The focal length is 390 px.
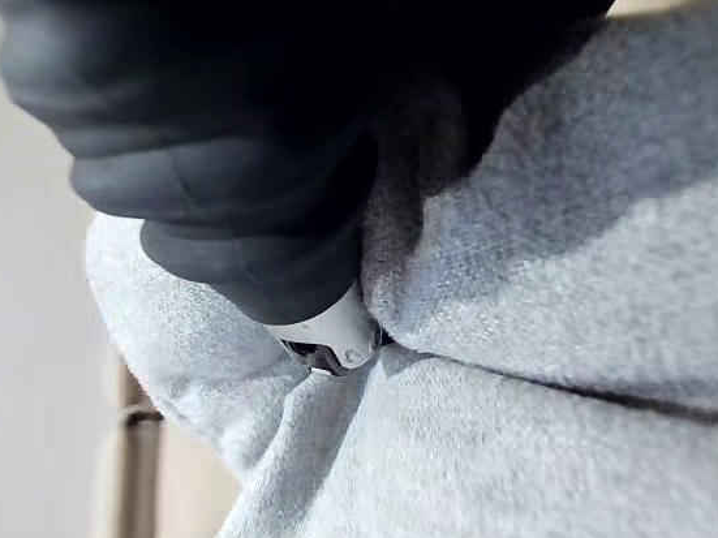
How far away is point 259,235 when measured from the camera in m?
0.07

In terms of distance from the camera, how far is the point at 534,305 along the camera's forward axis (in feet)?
0.21

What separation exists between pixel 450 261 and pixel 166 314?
7.4 centimetres

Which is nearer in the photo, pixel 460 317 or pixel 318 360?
pixel 460 317

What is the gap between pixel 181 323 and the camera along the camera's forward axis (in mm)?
100

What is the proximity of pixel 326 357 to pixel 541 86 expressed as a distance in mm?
71

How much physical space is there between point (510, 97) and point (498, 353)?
0.04m

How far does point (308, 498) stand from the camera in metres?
0.10

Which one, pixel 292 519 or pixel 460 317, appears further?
pixel 292 519

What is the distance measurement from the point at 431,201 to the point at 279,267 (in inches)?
1.14

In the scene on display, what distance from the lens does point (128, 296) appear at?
10.3cm

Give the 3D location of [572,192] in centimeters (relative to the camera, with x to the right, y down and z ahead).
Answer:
(3.2, -1.2, 5.8)

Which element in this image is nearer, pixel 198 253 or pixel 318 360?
pixel 198 253

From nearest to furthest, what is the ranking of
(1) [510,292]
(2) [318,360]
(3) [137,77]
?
1. (3) [137,77]
2. (1) [510,292]
3. (2) [318,360]

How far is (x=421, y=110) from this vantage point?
70mm

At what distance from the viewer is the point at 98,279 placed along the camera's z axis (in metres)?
0.11

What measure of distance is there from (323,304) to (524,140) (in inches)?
1.78

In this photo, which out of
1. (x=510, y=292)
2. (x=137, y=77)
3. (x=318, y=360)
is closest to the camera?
(x=137, y=77)

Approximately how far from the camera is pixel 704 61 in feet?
0.15

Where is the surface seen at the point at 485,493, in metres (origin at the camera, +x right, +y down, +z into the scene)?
(0.021, 0.037, 0.063)

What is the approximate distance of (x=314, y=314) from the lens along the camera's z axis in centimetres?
7.8

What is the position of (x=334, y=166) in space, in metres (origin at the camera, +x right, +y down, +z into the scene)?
(-0.004, -0.016, 0.062)
